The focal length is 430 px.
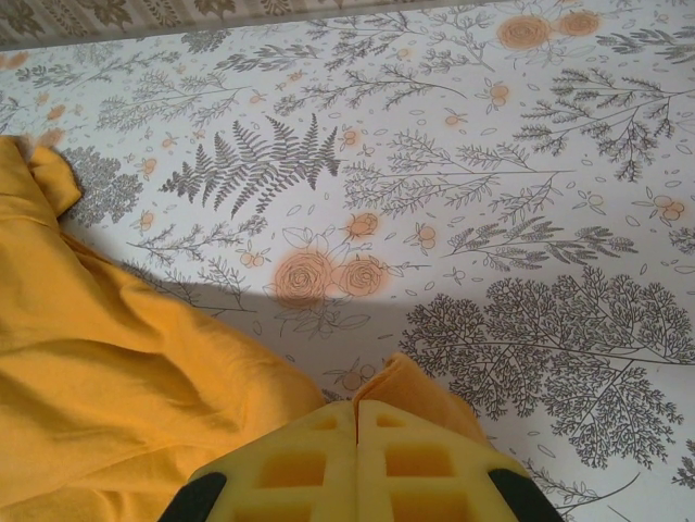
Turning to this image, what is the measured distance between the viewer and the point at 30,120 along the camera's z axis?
1.473 ft

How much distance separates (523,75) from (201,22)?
1.187 feet

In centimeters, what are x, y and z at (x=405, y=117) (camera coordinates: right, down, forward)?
(4.3, -11.1, 33.0)

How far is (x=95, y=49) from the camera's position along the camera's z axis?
0.48 metres

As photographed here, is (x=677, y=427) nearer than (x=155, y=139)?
Yes

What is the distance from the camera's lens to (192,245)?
0.33 m

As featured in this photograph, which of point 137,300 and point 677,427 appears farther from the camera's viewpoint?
point 137,300

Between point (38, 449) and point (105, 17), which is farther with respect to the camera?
point (105, 17)

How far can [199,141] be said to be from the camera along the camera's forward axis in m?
0.37

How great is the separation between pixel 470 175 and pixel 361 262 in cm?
9.8

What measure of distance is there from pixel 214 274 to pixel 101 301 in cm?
7.7

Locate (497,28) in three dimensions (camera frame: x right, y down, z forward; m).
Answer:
(0.122, -0.192, 0.348)

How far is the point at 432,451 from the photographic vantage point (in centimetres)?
7.1

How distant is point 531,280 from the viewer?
25.4 centimetres

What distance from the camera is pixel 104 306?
0.29 m

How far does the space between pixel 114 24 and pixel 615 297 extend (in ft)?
1.97

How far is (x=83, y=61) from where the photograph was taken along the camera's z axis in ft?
1.56

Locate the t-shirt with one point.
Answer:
(424,394)
